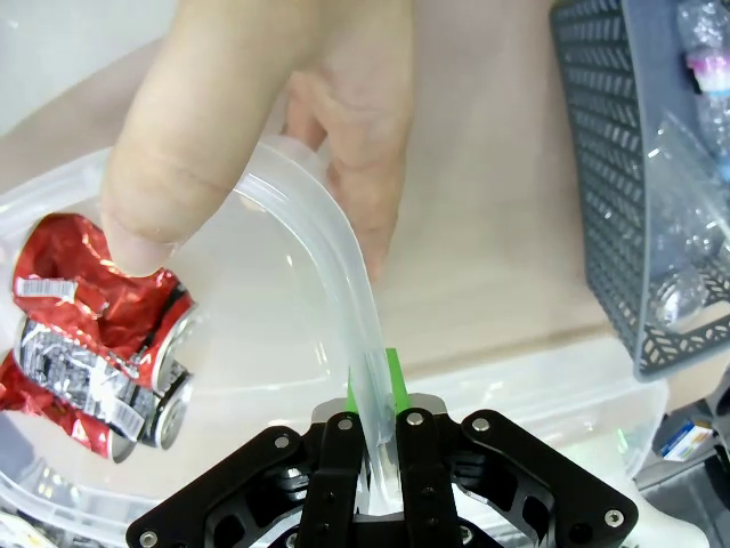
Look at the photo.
- Tell me how far into the scene pixel (x=647, y=425) sits, measured from the camera. [centimetres] No need to be exact. Leave out the unit.
= 37
- Is pixel (x=431, y=256) less than 20 centimetres out from the lens? (Y/N)
= N
- Determine the distance from pixel (x=689, y=443) to pixel (x=647, y=425). [centimetres] No need to be exact. Leave out the unit.
= 140
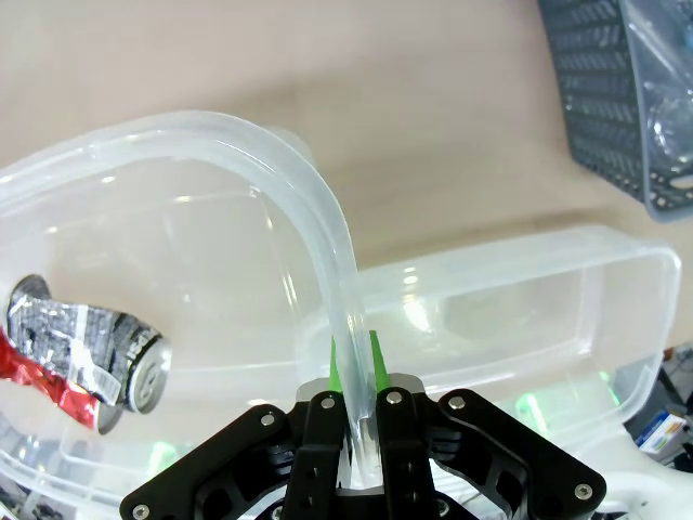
- Tell me how far into the scene pixel (x=274, y=326) sits, measured from the camera. [centimetres] No need to be exact. Leave out the unit.
= 36
- Is pixel (x=591, y=359) less than 20 centimetres out from the lens? (Y/N)
= N
- Determine the distance from pixel (x=240, y=246) to pixel (x=371, y=254). [centimetres] No need to be exact. Leave out the unit.
= 11
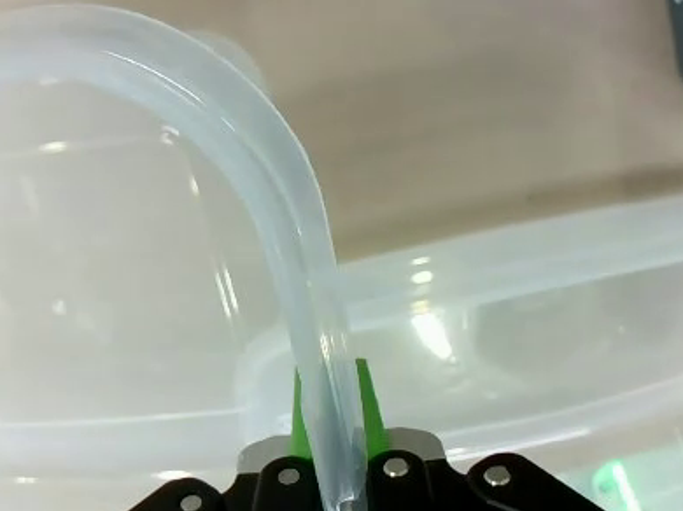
- Tell me how far into the scene pixel (x=342, y=16) sits, measured from the camera. [centimetres] No need to be exact. Leave out the unit.
= 30
- Is pixel (x=288, y=11) less than 10 centimetres out from the lens? (Y/N)
= N
- Determine the distance from pixel (x=342, y=16) to pixel (x=547, y=102). [centimetres] No need to be exact. Leave out the unit.
= 12
